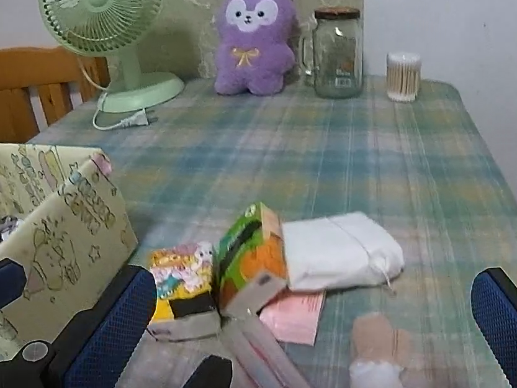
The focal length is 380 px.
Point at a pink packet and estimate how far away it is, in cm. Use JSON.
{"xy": [295, 312], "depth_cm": 24.3}
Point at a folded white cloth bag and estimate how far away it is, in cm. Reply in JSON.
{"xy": [344, 250], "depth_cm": 26.1}
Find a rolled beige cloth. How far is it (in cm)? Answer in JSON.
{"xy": [382, 387], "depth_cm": 18.5}
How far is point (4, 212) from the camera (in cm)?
31.4
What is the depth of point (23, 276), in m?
0.13
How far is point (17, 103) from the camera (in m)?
0.80
